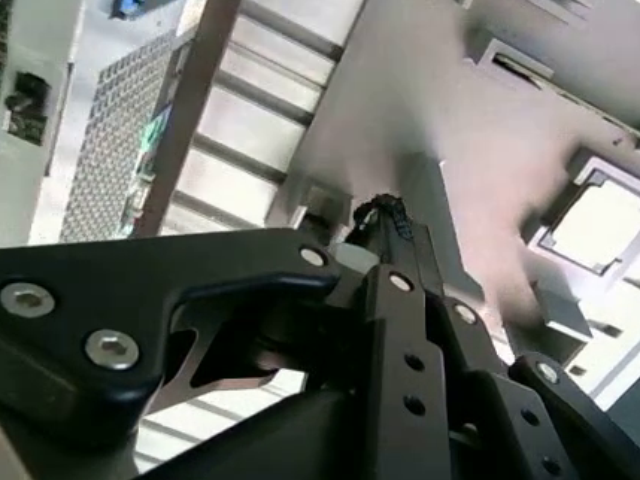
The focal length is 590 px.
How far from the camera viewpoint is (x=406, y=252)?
0.485 feet

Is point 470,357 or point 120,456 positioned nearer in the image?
point 120,456

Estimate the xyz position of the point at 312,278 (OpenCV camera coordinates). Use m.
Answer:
(-0.001, 0.007, 0.115)

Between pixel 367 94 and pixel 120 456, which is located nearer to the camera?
pixel 120 456

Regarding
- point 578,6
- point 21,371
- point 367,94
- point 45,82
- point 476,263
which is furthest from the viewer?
point 476,263

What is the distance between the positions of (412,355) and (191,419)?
0.400 metres

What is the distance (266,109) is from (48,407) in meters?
0.284

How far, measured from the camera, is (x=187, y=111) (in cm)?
32.4

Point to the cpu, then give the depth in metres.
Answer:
(603, 225), 0.332 metres

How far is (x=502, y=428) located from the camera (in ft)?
0.292

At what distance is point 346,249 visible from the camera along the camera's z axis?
0.140 m

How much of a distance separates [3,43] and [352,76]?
17.8 cm

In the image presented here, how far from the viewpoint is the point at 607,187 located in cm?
32.3

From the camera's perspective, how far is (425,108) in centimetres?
32.6

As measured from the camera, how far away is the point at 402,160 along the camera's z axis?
1.120 ft

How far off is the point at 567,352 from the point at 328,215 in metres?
0.171

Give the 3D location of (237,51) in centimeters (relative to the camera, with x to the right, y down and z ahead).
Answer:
(-4.3, -10.0, 32.5)

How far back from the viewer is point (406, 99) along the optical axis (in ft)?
1.066
